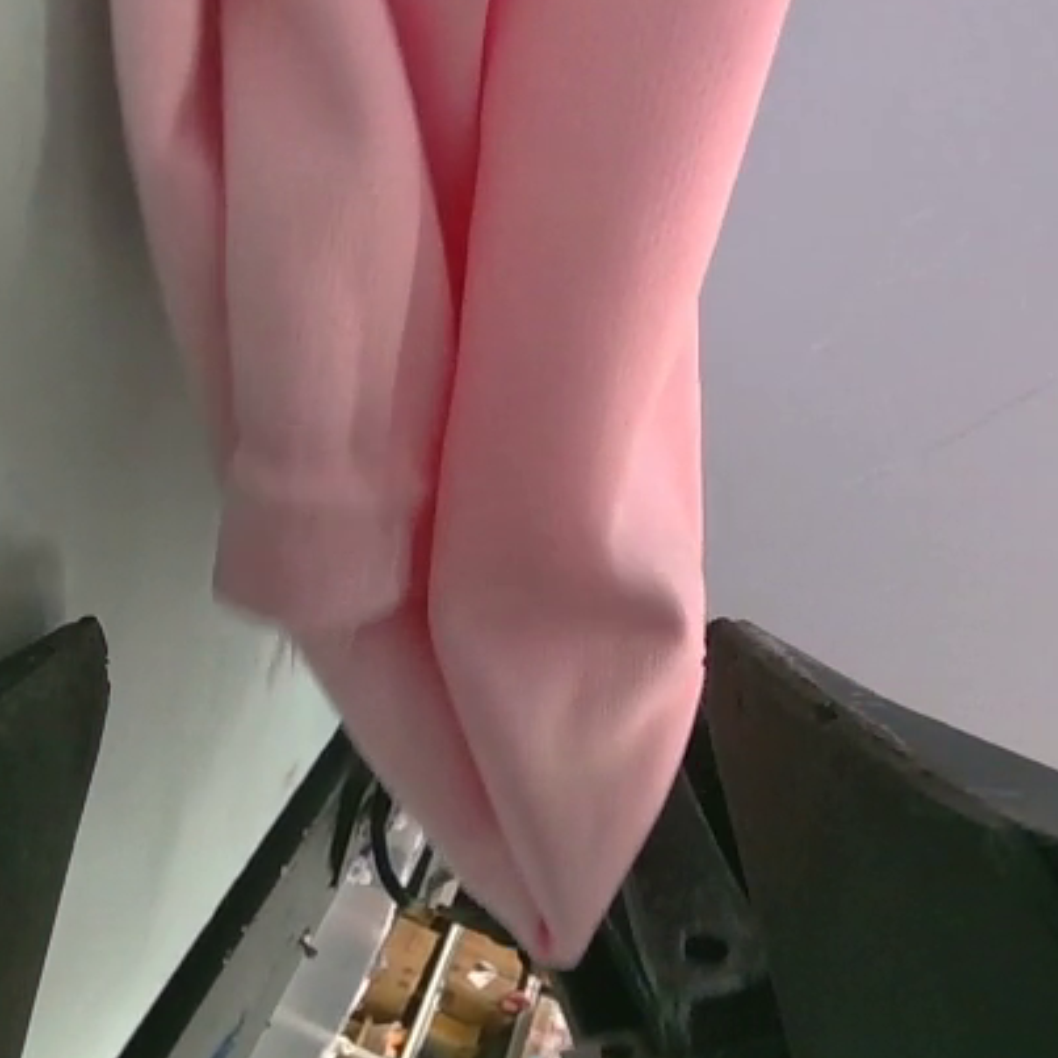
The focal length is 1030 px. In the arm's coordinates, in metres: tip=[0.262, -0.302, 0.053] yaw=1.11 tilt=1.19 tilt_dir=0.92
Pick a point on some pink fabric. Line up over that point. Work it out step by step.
Pink fabric: at (439, 114)
Spot straight below the gripper: (129, 531)
Gap right in the picture ≈ 0.033 m
Gap up in the picture ≈ 0.063 m
Picture right, in the arm's axes = (cos(yaw), sin(yaw)) = (cos(1.11), sin(1.11)) = (0.445, 0.896)
Picture up, in the arm's axes = (-sin(yaw), cos(yaw)) = (-0.896, 0.445)
Move = gap right × picture right + gap up × picture up = 0.033 × (0.445, 0.896) + 0.063 × (-0.896, 0.445) = (-0.042, 0.058) m
New position = tip + move = (0.262, -0.302) + (-0.042, 0.058) = (0.220, -0.244) m
Distance to move = √((-0.042)² + 0.058²) = 0.072 m
Lined up already (within 0.02 m)? 0.072 ≥ 0.02, so no
